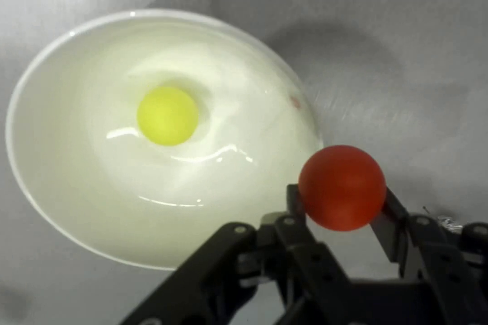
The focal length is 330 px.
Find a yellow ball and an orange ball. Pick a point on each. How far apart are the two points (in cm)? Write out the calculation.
Yellow ball: at (168, 109), depth ≈ 19.9 cm
Orange ball: at (341, 179), depth ≈ 13.6 cm
Offset in the image plane ≈ 9.9 cm
Depth offset = 19.9 - 13.6 = 6.3 cm
Straight-line distance = sqrt(offset in the image plane^2 + depth offset^2) = sqrt(9.9^2 + 6.3^2) = 11.7 cm
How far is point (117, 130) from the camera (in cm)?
22.8
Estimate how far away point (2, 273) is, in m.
0.323
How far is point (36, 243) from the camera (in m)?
0.308
